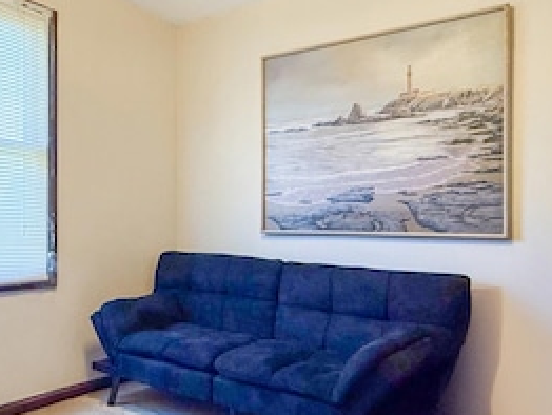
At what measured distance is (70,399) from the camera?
3.39 meters

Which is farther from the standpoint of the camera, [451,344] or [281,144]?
[281,144]

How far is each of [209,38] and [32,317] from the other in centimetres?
232

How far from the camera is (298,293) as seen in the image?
3.35 m

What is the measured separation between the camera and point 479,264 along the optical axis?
123 inches

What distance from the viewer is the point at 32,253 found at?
3212 millimetres

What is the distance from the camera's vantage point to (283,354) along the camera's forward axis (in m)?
2.94

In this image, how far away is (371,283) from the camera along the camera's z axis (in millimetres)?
3139

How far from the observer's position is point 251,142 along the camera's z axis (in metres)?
3.89

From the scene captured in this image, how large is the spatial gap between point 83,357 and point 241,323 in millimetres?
1066

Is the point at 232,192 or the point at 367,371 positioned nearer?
the point at 367,371

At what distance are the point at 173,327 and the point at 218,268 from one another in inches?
18.9

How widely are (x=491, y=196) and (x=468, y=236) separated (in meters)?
0.24

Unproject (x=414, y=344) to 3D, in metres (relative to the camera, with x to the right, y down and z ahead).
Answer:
(0.61, 0.63, 2.63)

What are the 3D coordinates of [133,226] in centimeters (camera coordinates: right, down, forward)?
(-103, 14, 392)

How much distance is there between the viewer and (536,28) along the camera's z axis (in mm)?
3031

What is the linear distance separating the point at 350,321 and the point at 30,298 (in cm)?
187

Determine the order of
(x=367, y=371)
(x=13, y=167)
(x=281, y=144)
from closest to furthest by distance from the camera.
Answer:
1. (x=367, y=371)
2. (x=13, y=167)
3. (x=281, y=144)

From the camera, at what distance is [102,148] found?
12.1 ft

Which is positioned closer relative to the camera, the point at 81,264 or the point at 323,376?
the point at 323,376

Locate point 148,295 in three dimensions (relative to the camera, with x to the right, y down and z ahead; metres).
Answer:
(-0.87, 0.60, 3.68)

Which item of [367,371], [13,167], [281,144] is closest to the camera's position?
[367,371]

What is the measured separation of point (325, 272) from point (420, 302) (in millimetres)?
578
